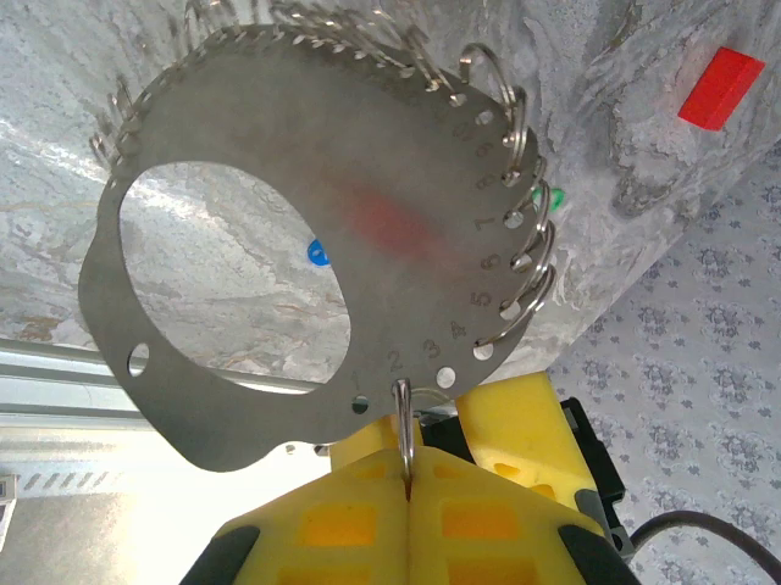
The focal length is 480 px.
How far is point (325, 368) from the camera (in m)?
0.41
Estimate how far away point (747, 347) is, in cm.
62.6
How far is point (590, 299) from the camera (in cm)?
60.6
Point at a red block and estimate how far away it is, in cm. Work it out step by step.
Pixel: (730, 73)
Opposite edges: (701, 77), (739, 101)
Apparent size = √((739 − 701)² + (101 − 77)²) = 45 px
Real size ≈ 3.8 cm
Distance = focal length × real size ÷ apparent size = 480 × 3.8 ÷ 45 = 40.5 cm
